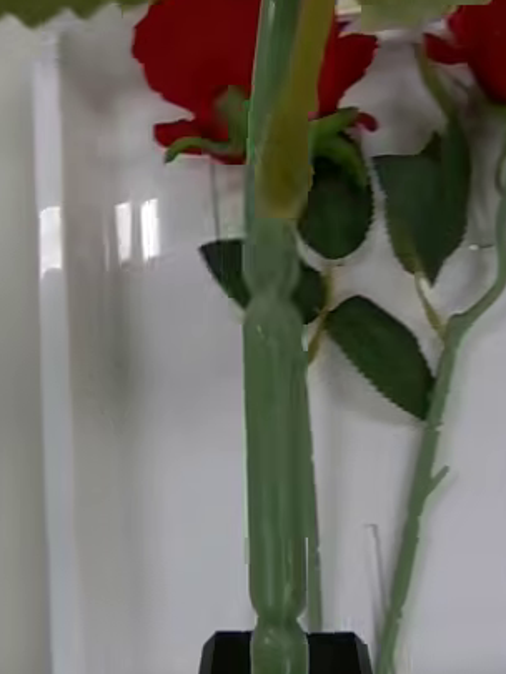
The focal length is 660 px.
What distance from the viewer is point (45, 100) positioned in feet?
0.892

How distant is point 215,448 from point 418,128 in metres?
0.161

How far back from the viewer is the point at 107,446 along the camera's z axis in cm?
27.1

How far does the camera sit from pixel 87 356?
26.6cm

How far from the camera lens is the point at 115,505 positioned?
0.886 ft

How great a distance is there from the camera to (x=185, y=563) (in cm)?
26.7

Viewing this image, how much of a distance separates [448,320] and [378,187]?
0.062m

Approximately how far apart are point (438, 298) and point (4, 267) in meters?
0.197

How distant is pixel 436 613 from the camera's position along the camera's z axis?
0.814ft

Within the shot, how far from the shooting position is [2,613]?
281 mm

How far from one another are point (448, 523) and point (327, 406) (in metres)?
0.065

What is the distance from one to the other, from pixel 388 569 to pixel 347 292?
0.112m

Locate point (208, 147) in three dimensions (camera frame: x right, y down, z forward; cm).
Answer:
(-1.8, -7.7, 26.3)

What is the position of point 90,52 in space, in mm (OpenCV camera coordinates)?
(-72, -126, 289)

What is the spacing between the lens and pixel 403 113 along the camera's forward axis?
0.921 feet

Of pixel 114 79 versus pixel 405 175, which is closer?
pixel 405 175

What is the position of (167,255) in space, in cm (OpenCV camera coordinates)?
(-3.7, -3.6, 28.8)

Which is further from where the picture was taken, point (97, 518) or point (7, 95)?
point (7, 95)

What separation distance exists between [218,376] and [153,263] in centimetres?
5.8

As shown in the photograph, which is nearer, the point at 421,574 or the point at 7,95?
the point at 421,574

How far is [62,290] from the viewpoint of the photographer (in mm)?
257
